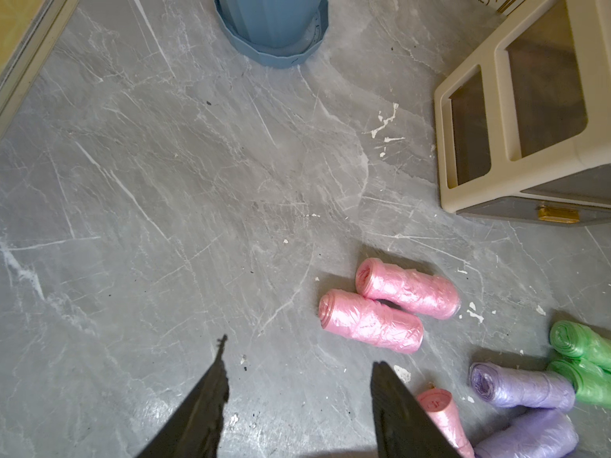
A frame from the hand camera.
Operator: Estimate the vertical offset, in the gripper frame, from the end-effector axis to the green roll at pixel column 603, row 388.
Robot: 190 millimeters down
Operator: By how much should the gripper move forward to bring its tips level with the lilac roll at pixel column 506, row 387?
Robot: ~106 millimeters
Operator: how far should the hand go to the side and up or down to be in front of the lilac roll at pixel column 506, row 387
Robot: 212 millimeters right, 166 millimeters down
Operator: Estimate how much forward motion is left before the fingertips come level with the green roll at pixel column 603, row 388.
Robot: ~120 millimeters
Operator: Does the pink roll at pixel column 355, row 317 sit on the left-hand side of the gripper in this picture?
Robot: no
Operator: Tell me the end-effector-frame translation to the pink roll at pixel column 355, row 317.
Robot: 55 millimeters right, 92 millimeters down, 121 millimeters forward
